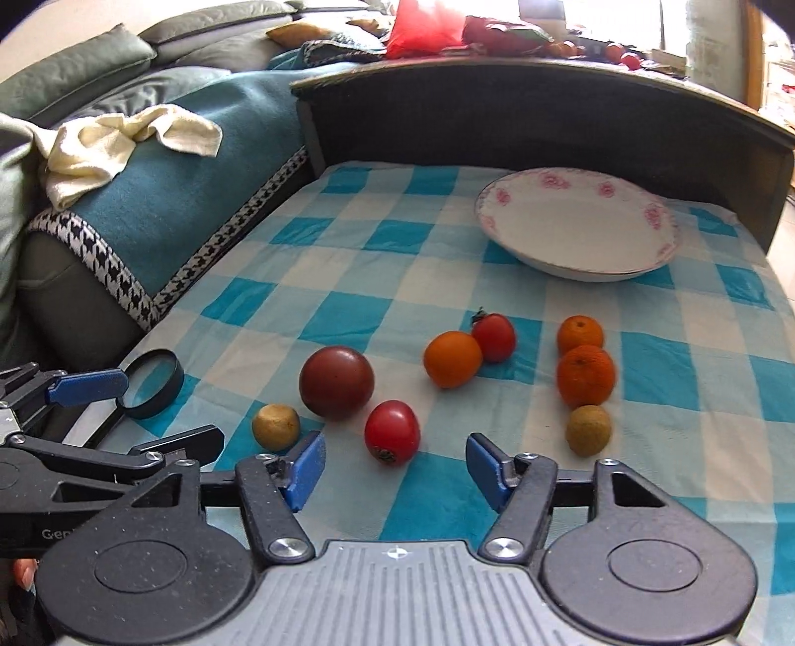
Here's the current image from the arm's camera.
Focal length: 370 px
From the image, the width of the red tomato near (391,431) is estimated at 2.9 cm.
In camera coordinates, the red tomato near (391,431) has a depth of 17.9 cm.
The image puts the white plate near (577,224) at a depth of 29.6 cm.
